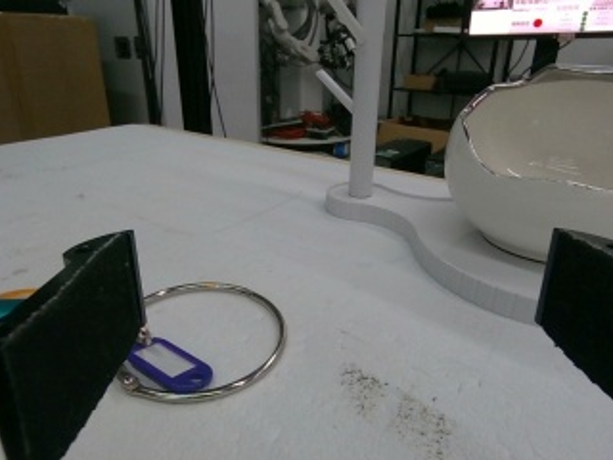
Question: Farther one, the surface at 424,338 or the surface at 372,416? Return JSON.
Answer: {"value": "surface at 424,338"}

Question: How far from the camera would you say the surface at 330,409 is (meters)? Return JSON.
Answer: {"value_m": 0.165}

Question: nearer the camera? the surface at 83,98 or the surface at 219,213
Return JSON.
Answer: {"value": "surface at 219,213"}

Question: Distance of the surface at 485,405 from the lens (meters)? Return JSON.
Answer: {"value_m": 0.168}

